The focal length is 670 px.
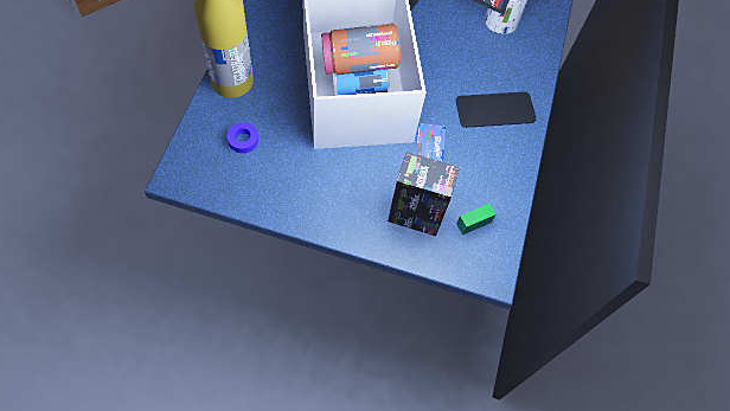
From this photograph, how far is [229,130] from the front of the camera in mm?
1316

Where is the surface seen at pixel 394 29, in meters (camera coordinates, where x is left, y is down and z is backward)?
(-0.053, -0.326, -1.234)

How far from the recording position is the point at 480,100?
1399mm

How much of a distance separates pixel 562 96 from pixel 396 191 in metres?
1.055

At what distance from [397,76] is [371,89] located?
0.115 meters

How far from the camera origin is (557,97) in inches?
82.63

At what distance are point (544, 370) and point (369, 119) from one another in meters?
0.931

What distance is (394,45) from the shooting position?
4.029 feet

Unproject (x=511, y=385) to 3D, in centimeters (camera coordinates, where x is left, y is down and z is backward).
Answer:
(-34.1, 42.0, -162.3)

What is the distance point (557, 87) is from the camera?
2158 millimetres

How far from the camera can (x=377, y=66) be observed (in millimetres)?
1254

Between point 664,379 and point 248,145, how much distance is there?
1265mm

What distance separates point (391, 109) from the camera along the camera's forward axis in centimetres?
123.7

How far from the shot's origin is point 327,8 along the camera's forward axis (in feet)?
4.581

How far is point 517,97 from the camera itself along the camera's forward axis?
1407mm

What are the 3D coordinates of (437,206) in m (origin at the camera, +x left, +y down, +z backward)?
(-0.124, 0.001, -1.162)
